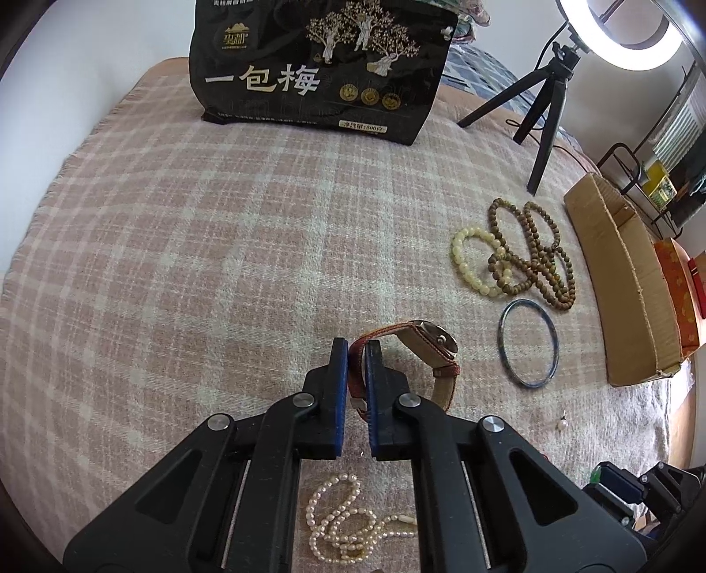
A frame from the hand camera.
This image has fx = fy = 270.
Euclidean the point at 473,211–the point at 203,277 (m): 0.22
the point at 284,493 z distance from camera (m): 0.04
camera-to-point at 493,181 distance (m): 0.26
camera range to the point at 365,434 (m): 0.13
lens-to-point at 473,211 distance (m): 0.22
